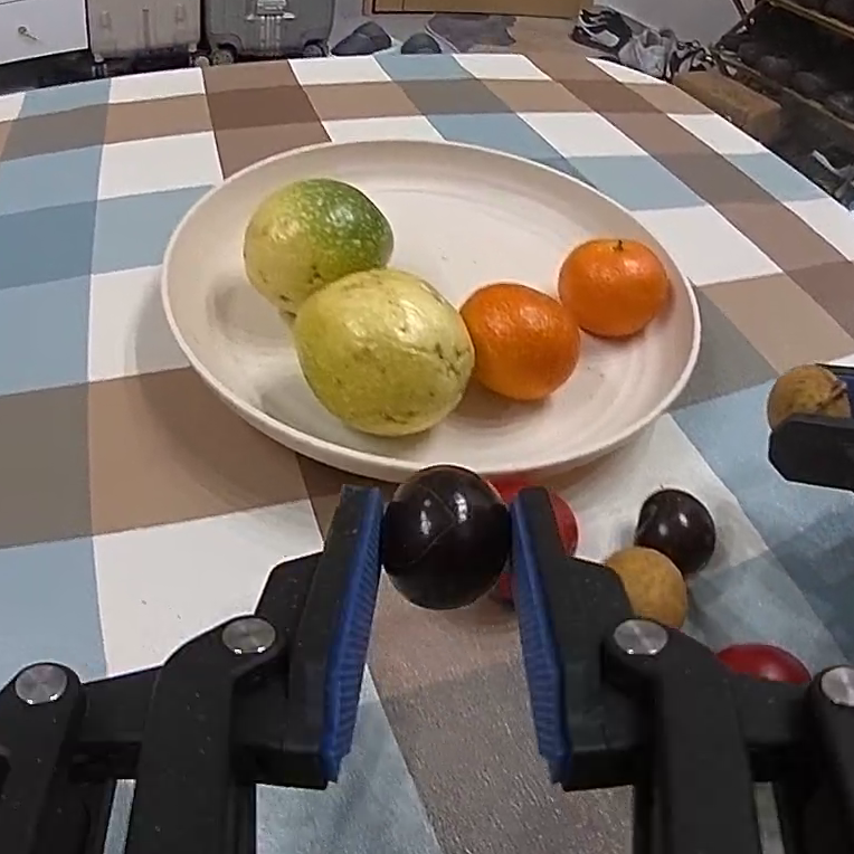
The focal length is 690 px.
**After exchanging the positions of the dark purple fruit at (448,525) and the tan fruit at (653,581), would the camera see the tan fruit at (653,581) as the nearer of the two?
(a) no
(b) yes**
(b)

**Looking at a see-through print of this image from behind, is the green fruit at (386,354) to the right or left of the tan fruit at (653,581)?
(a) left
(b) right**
(b)

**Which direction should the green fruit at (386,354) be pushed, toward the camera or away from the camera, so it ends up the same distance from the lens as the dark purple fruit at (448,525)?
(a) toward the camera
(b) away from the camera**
(a)

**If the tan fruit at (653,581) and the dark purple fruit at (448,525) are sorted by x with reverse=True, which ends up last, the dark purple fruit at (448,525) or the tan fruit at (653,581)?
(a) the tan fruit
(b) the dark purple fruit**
(b)

